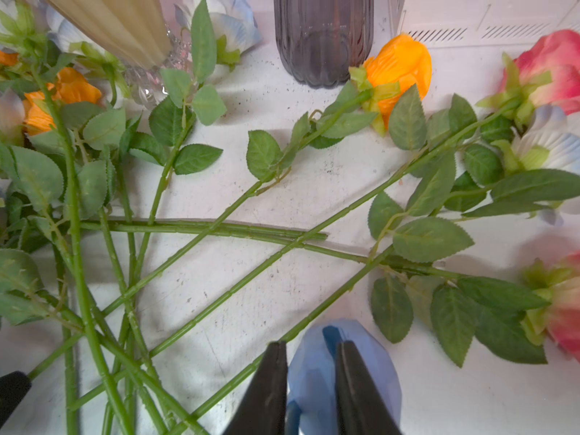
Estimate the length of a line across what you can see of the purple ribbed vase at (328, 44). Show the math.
Actual size ≈ 10.0 cm
Edges: (276, 44), (372, 44)
Apparent size = 372 − 276 = 96 px
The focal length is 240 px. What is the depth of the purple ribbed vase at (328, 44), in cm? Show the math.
Distance = focal length × actual size / apparent size = 240 × 10.0 / 96 = 25.0 cm
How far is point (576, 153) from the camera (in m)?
0.176
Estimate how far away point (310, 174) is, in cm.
24.3
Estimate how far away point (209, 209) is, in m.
0.240
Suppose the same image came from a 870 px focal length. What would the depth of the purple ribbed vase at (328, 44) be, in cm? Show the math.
Distance = focal length × actual size / apparent size = 870 × 10.0 / 96 = 90.6 cm
